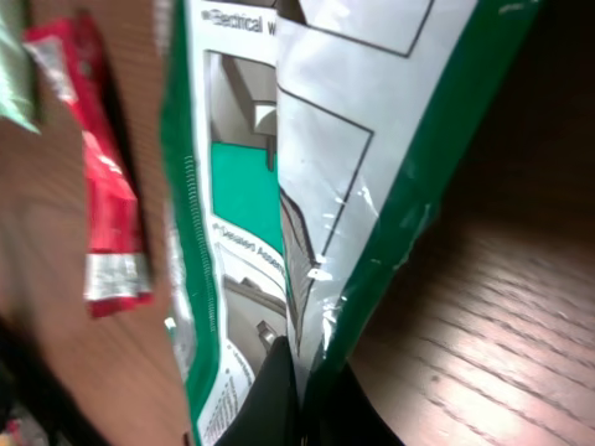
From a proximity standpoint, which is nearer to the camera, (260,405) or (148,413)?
(260,405)

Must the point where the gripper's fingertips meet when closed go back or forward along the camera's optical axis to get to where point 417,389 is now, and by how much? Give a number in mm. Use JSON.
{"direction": "forward", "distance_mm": 36}

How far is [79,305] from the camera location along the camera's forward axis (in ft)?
0.959

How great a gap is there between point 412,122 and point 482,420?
96 millimetres

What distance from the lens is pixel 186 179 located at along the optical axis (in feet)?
0.511

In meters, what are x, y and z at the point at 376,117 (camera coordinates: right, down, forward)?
(0.016, -0.021, 0.081)

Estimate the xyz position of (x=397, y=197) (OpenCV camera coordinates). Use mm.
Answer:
(19, -5, 78)

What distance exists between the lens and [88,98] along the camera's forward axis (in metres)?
0.187

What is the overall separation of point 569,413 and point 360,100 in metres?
0.097

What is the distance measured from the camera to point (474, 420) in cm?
12.2

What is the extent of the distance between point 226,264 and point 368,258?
81mm

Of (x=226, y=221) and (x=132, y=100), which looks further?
(x=132, y=100)

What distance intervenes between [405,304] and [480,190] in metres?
0.042

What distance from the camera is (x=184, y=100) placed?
14.8 centimetres

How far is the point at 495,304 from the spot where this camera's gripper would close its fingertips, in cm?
5.7

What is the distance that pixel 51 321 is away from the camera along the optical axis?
1.117ft

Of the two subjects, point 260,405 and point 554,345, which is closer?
point 260,405

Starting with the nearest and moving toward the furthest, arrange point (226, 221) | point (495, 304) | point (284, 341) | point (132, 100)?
1. point (284, 341)
2. point (495, 304)
3. point (226, 221)
4. point (132, 100)

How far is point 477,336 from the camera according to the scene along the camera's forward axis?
0.376ft

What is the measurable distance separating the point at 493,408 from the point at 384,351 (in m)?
0.035

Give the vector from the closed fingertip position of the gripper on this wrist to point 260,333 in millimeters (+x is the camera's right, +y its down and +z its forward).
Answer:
(-12, 4, 46)

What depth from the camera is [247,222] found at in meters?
0.136

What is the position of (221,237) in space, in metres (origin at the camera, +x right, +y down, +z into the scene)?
(-0.028, 0.005, 0.148)

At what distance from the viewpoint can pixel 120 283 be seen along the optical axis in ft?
0.688

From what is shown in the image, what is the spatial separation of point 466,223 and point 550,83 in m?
0.039

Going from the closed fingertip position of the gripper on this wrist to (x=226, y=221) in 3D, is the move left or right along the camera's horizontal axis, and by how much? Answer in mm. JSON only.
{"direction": "left", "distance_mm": 25}

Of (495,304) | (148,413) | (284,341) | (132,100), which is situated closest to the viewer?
(284,341)
